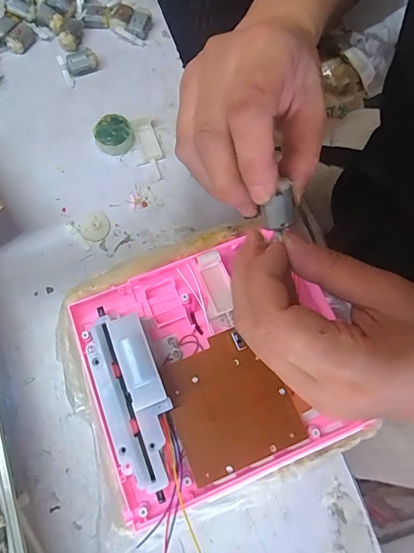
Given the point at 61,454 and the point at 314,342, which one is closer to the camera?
the point at 314,342

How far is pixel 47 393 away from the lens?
28.7 cm

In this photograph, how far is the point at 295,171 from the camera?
0.685ft

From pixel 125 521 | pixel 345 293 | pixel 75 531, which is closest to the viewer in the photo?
pixel 345 293

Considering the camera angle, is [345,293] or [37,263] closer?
[345,293]

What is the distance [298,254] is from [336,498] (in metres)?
0.18

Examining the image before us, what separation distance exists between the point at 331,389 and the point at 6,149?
0.31 meters

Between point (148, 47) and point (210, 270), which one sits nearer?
point (210, 270)

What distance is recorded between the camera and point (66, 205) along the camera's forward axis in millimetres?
318

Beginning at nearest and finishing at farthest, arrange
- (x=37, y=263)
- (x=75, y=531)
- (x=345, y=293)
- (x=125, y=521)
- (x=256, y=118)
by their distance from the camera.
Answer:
1. (x=256, y=118)
2. (x=345, y=293)
3. (x=125, y=521)
4. (x=75, y=531)
5. (x=37, y=263)

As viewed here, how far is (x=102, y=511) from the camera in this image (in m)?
0.25

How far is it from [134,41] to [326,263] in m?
0.30

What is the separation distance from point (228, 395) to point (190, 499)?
0.193 feet

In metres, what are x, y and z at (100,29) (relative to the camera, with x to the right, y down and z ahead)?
(-0.107, -0.250, 0.361)

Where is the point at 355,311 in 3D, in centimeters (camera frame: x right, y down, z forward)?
(6.9, 1.4, 20.9)

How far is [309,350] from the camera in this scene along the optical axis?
7.19 inches

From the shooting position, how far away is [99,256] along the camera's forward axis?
0.31 m

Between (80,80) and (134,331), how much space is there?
0.26m

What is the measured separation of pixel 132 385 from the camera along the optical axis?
0.23m

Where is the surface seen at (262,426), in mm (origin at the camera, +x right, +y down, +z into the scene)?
(31, 87, 266)

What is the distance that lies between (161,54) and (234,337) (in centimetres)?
28.1

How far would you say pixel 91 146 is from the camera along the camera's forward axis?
0.33m

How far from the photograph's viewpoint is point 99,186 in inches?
12.88
